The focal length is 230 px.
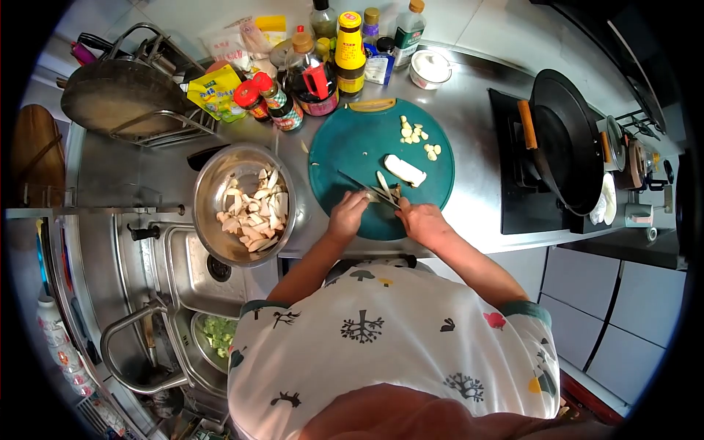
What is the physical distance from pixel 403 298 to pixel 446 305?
59mm

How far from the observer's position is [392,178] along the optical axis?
0.527 meters

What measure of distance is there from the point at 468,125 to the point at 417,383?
1.981ft

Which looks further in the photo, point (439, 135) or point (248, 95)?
point (439, 135)

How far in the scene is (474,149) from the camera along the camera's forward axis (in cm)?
53.1

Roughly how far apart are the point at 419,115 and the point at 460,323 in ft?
1.590

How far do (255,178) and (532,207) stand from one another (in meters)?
0.804

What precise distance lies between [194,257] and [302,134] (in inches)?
23.39

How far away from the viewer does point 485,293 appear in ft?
1.033

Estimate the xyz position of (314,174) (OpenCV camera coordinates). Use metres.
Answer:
(-0.085, -0.077, 0.535)

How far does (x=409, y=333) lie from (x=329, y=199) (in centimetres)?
37.7

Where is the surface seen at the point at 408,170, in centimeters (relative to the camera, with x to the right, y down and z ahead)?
(13.3, -8.3, 50.1)

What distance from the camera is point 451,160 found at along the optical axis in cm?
53.0

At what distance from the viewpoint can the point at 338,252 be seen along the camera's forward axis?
1.524 feet

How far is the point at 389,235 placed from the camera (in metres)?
0.536

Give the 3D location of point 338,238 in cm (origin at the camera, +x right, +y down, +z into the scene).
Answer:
(-2.4, 6.5, 45.9)

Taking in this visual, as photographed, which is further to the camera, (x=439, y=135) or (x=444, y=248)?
(x=439, y=135)

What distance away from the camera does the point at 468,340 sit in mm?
197

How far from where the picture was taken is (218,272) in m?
0.674

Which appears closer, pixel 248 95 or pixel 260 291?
pixel 248 95

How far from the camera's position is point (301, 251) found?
0.601 m
